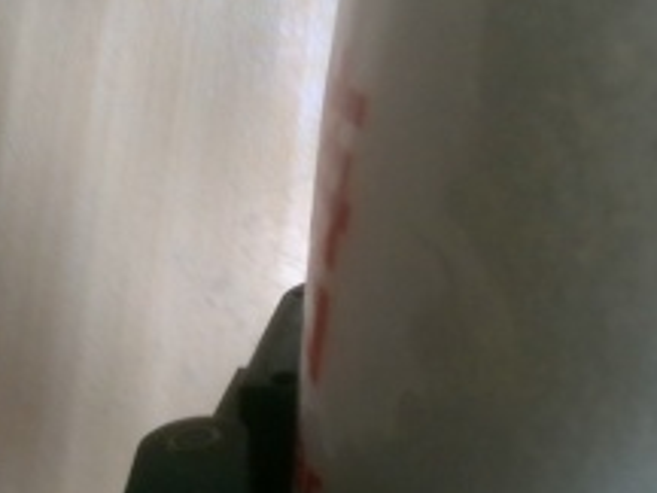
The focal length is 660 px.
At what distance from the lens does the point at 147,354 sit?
0.614 feet

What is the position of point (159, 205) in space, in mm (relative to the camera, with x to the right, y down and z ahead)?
(-45, -11, 189)

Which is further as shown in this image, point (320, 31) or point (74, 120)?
point (320, 31)

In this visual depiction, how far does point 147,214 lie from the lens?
186 mm

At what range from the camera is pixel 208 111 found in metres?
0.204

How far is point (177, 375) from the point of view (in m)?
0.197

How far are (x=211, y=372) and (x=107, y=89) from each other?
3.43 inches

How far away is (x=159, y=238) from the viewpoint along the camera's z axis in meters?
0.190

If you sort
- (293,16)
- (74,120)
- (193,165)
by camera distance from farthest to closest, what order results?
(293,16), (193,165), (74,120)

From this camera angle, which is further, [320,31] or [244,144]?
[320,31]

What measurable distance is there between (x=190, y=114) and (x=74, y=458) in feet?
0.320

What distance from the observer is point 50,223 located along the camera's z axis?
162 mm

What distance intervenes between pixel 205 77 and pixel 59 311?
0.263 ft

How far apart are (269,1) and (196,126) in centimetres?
5.6

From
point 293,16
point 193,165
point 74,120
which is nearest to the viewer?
point 74,120

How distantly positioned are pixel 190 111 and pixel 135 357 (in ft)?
0.233

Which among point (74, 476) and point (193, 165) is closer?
point (74, 476)

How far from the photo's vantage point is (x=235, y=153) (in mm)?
215

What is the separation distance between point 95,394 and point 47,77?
7.7cm

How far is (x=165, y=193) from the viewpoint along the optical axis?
190mm

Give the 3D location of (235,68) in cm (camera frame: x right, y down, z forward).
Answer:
(-2.8, -5.5, 21.4)

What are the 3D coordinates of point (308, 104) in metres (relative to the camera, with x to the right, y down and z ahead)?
(-0.006, -0.051, 0.247)

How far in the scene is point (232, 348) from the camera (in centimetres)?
21.7
